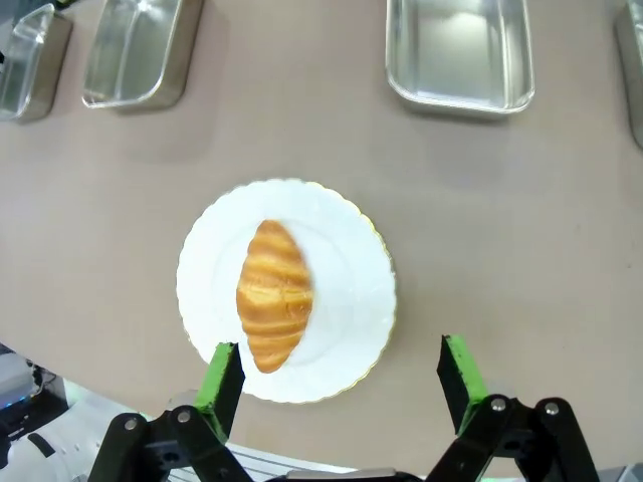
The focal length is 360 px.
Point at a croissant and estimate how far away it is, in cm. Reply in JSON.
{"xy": [272, 295], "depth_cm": 30.9}
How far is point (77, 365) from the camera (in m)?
0.426
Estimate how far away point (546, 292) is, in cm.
30.5
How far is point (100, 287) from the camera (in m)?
0.402
